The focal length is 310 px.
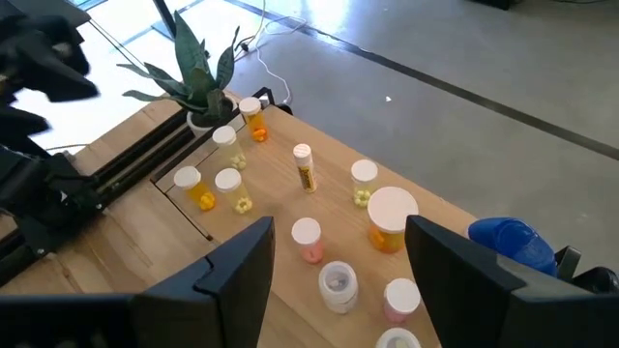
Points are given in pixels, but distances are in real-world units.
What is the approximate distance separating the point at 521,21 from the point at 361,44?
1120 millimetres

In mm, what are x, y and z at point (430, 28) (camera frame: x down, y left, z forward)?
(-1049, -829, 2224)

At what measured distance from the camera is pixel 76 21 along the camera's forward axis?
28.67 inches

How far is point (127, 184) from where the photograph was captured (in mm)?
594

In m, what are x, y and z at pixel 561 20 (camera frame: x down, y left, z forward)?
(-1.056, -1.683, 2.117)

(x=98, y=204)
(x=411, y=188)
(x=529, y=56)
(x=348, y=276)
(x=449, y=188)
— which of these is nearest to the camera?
(x=348, y=276)

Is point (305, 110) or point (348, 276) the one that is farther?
point (305, 110)

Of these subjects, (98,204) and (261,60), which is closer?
(98,204)

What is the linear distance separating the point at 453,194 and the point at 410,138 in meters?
0.384

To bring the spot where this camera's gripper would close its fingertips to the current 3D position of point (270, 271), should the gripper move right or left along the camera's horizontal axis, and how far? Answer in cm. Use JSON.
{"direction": "left", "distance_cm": 2.4}

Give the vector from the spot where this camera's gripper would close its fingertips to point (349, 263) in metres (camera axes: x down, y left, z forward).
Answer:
(0.073, -0.026, 0.217)

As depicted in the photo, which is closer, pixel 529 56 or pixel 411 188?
pixel 411 188

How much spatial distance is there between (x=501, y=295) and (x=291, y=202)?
0.319 m

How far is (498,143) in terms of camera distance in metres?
1.598

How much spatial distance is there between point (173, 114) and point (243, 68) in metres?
1.671

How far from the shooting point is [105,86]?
218.7 cm

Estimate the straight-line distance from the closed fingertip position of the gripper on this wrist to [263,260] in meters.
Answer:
0.033

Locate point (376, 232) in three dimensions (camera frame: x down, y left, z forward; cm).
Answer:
(5.5, -6.0, 30.2)

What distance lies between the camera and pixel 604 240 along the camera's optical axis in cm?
127.4

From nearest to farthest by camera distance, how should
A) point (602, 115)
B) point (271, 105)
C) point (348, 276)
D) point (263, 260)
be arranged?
point (263, 260) → point (348, 276) → point (271, 105) → point (602, 115)

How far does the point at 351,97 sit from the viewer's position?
1.918 meters

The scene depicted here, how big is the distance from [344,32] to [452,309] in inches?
98.57

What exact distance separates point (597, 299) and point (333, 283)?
0.767 feet

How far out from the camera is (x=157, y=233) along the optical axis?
537mm

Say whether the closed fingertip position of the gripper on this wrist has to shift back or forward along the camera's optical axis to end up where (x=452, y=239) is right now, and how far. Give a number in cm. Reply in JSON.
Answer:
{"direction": "back", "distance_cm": 2.4}

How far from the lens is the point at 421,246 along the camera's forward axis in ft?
0.306

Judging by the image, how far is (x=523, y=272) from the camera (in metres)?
0.066
